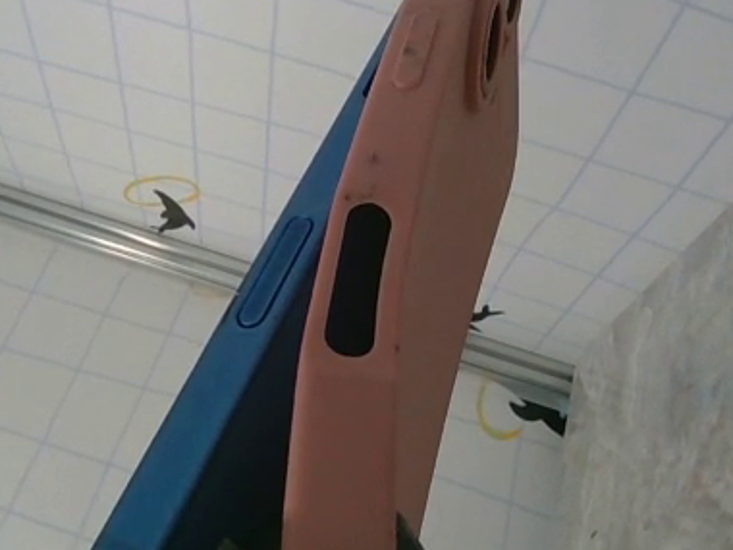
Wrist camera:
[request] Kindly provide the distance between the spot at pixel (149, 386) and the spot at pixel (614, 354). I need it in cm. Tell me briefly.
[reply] roughly 48.6 cm
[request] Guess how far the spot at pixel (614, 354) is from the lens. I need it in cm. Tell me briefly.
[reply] Approximately 72.9 cm.
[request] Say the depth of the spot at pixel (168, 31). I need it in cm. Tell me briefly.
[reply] Close to 61.0 cm.
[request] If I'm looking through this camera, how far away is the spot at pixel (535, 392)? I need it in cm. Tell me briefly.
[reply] Depth: 88.1 cm.
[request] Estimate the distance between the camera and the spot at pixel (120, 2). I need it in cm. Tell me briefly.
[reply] Its depth is about 59.4 cm.
